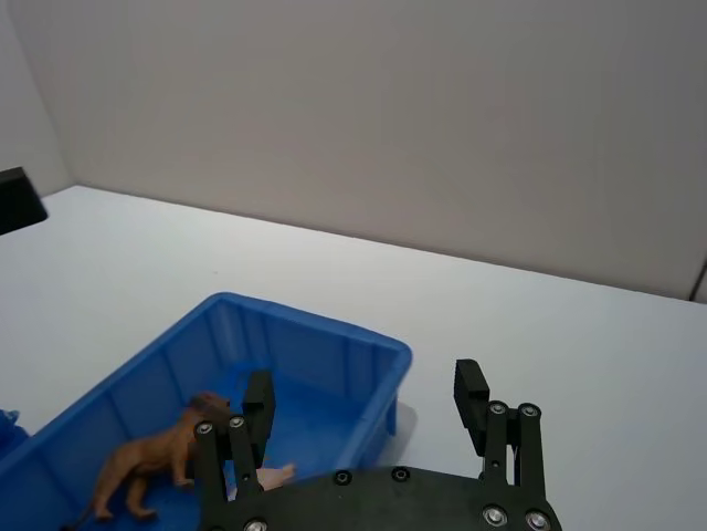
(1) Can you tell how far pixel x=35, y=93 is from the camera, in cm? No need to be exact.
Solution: 72 centimetres
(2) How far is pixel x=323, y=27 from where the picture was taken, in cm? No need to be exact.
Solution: 48 centimetres
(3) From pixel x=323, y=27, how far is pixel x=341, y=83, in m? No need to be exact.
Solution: 0.06 metres
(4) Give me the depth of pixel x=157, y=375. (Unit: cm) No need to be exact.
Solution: 32 centimetres
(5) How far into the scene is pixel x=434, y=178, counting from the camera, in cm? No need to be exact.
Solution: 50 centimetres
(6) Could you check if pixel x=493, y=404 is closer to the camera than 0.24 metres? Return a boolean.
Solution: true
